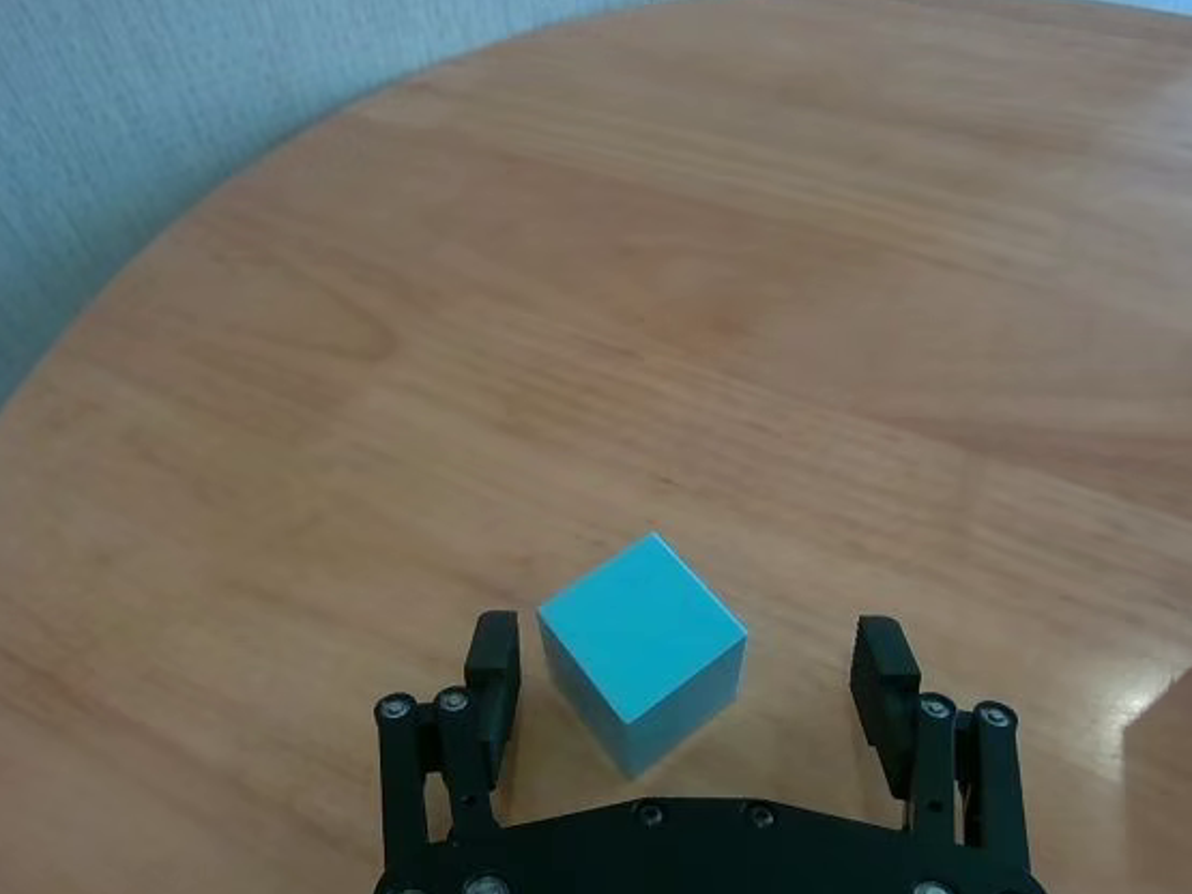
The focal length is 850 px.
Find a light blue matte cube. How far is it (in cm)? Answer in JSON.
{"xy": [641, 643], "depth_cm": 15.9}
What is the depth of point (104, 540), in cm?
21.1
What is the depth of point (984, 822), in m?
0.123
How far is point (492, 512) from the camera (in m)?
0.215
